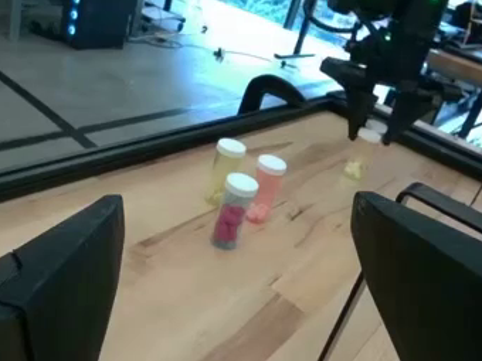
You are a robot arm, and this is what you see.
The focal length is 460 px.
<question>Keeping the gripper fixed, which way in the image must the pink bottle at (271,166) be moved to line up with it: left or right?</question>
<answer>Left.</answer>
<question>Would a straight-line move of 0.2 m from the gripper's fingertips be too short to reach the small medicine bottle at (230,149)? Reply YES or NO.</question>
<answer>YES.</answer>
